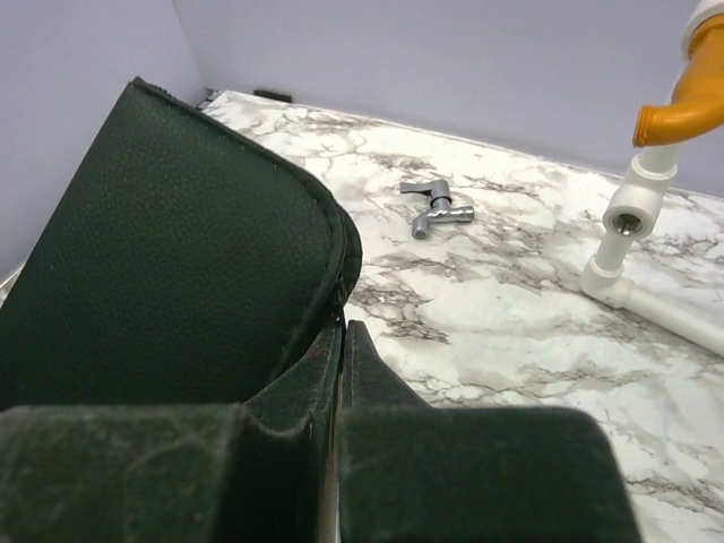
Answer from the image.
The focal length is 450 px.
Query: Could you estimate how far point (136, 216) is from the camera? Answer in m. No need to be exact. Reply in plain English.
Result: From the viewpoint of this photo, point (136, 216) is 0.13 meters away.
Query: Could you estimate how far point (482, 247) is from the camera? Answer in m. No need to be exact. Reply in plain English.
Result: From the viewpoint of this photo, point (482, 247) is 0.54 meters away.
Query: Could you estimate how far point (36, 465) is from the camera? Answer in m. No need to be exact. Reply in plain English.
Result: From the viewpoint of this photo, point (36, 465) is 0.03 meters away.
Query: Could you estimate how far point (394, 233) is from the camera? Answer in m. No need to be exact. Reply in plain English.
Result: From the viewpoint of this photo, point (394, 233) is 0.57 meters away.
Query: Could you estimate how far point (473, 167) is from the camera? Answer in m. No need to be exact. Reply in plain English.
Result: From the viewpoint of this photo, point (473, 167) is 0.63 meters away.
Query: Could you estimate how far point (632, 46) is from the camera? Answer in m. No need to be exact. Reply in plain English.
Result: From the viewpoint of this photo, point (632, 46) is 0.49 meters away.
